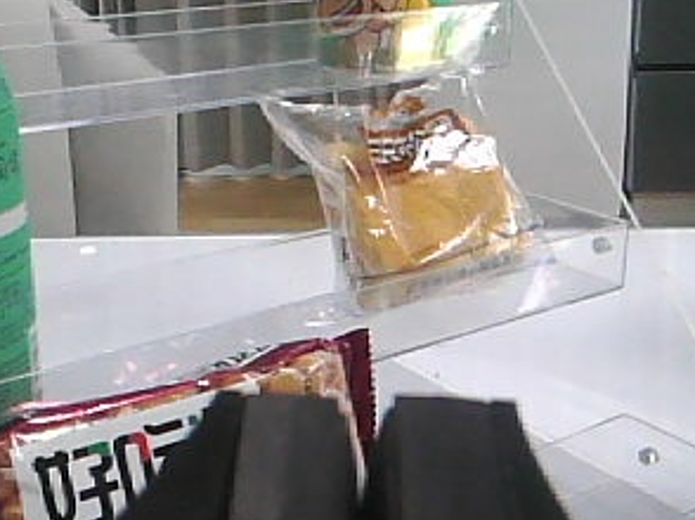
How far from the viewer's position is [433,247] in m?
0.47

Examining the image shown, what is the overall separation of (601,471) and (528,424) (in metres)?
0.06

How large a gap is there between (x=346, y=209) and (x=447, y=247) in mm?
44

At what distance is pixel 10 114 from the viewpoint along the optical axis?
14.25 inches

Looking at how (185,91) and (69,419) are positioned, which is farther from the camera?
(185,91)

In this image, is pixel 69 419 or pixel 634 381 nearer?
pixel 69 419

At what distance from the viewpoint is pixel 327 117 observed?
0.48 meters

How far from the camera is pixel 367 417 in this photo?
15.66 inches

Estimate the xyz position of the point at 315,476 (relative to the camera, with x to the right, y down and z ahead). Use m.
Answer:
(-0.003, 0.019, 0.101)

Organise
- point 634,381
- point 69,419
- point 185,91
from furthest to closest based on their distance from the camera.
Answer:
point 634,381
point 185,91
point 69,419

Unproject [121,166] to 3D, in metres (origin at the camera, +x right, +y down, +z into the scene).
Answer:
(-0.334, -0.139, 1.719)

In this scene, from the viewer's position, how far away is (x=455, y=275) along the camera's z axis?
0.47 m

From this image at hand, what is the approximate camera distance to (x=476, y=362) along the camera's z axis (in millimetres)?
691

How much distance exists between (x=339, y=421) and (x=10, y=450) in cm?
24.3

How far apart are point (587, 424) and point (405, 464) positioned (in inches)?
20.98

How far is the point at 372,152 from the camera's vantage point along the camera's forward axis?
0.48m

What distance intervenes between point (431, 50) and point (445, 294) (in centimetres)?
12.0

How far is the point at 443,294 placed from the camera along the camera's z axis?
0.47 metres

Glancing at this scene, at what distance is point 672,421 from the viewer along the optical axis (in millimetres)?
614

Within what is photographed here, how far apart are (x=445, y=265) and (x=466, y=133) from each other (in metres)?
0.07

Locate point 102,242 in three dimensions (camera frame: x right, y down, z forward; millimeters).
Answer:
(-198, -15, 940)

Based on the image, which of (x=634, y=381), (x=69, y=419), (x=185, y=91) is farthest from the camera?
(x=634, y=381)
